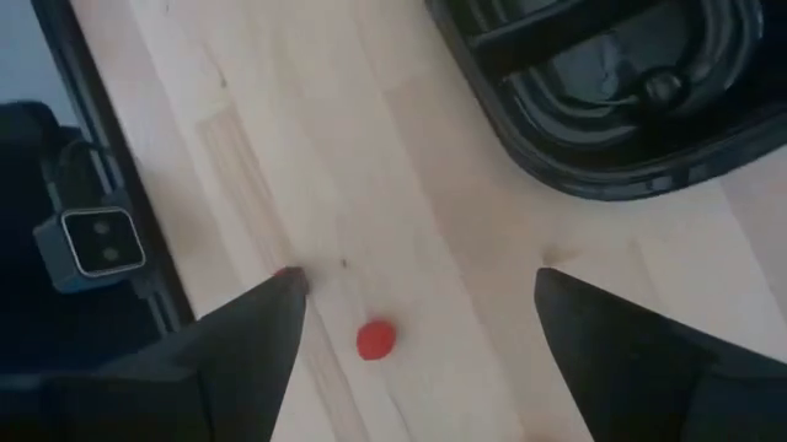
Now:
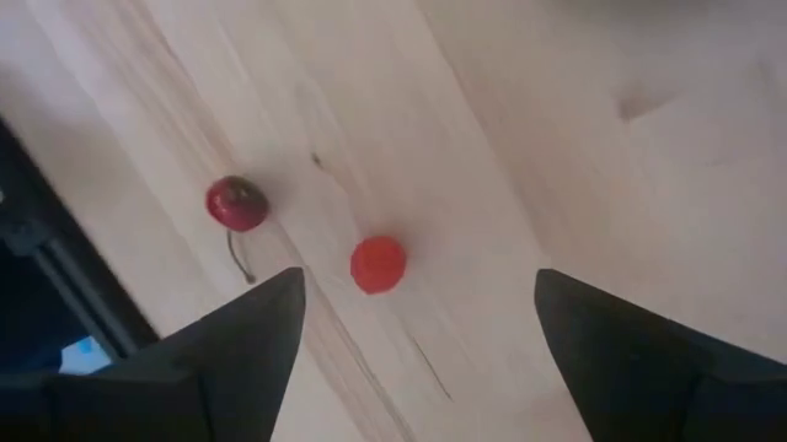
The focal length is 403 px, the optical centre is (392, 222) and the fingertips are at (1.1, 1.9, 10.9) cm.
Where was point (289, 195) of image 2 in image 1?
[324, 283]
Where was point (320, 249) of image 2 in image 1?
[338, 323]
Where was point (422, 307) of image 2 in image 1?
[402, 374]
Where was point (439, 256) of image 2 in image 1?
[418, 340]
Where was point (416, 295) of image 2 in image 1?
[399, 365]
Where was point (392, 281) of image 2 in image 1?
[384, 353]
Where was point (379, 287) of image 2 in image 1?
[374, 356]
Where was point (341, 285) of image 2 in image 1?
[348, 350]
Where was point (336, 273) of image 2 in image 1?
[346, 341]
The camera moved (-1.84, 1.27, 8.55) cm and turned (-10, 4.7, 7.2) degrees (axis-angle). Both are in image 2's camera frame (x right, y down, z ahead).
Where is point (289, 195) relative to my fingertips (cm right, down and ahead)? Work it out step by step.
Same point in image 1: (324, 283)
Lens distortion: small
With the camera's turn undone = (324, 283) rotated by (10, -4.7, -7.2) degrees = (294, 223)
Shift in y = 223 − 195 = 28 px
Pixels from centre = 223 − 222 = 1 px
Depth = (focal length × move down − pixels from centre × move ahead) ÷ shift = (403 × 1.27 − 1 × 8.55) ÷ 28 = (511.81 − 8.55) ÷ 28 = 503.26 ÷ 28 = 18.0 cm
Right of the camera = (x − centre x) × depth ÷ focal length = (289 − 392) × 18.0 ÷ 403 = -4.6 cm
Down from the camera = (y − centre y) × depth ÷ focal length = (195 − 222) × 18.0 ÷ 403 = -1.2 cm
Offset = (right, down, depth) − fingertips = (-4.6, -1.2, 18.0) − (1.1, 1.9, 10.9) = (-5.7, -3.1, 7.1) cm
If I closed now, would that point be between the fingertips? no
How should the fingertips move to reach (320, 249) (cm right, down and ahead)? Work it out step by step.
Same point in image 1: (338, 323)
Lens distortion: small
With the camera's turn undone = (338, 323) rotated by (10, -4.7, -7.2) degrees = (315, 260)
Shift in y = 260 − 249 = 11 px
Pixels from centre = 260 − 222 = 38 px
Depth = (focal length × move down − pixels from centre × move ahead) ÷ shift = (403 × 1.27 − 38 × 8.55) ÷ 11 = (511.81 − 324.9) ÷ 11 = 186.91 ÷ 11 = 17.0 cm
Right of the camera = (x − centre x) × depth ÷ focal length = (320 − 392) × 17.0 ÷ 403 = -3.0 cm
Down from the camera = (y − centre y) × depth ÷ focal length = (249 − 222) × 17.0 ÷ 403 = 1.1 cm
Offset = (right, down, depth) − fingertips = (-3.0, 1.1, 17.0) − (1.1, 1.9, 10.9) = (-4.1, -0.8, 6.1) cm
If I closed now, would that point be between the fingertips? no
